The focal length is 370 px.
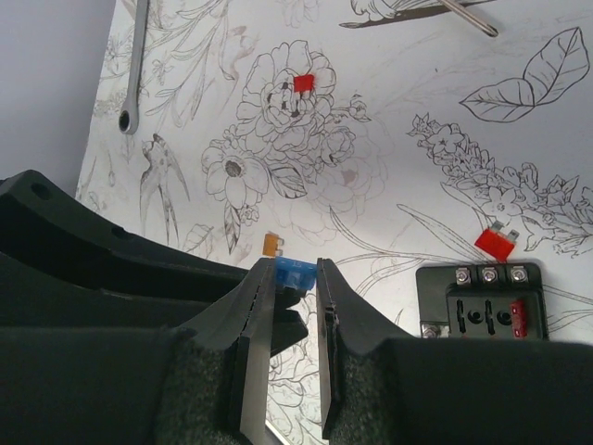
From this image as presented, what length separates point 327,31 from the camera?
0.290 metres

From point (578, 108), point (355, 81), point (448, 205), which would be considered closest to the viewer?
point (578, 108)

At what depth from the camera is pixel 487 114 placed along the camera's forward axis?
22.0 centimetres

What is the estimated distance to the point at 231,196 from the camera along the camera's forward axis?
357 millimetres

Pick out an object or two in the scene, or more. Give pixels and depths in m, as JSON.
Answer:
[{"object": "wrench", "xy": [134, 65], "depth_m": 0.460}, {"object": "loose red fuse", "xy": [496, 244], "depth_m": 0.214}, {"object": "loose orange fuse", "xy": [271, 245], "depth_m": 0.323}, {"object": "flower-printed table", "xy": [389, 167], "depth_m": 0.258}, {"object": "fuse box", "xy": [482, 304], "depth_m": 0.202}, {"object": "small blue fuse", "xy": [296, 273], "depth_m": 0.146}]

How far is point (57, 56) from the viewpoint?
1.667ft

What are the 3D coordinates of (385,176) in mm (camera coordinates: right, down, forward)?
(62, -34, 259)

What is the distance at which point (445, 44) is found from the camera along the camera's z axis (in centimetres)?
23.5

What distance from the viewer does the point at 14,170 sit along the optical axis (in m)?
0.536

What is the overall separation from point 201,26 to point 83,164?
12.36 inches

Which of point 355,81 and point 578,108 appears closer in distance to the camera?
point 578,108

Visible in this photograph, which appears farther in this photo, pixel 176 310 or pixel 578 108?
pixel 578 108

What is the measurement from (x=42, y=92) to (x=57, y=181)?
0.140 meters

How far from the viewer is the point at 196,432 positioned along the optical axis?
0.049 meters

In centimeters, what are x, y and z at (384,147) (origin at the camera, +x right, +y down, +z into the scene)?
(6.1, -5.5, 26.0)

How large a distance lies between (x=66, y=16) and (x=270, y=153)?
1.321ft

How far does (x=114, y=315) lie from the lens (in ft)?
0.390

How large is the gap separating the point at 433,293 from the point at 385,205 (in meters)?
0.068
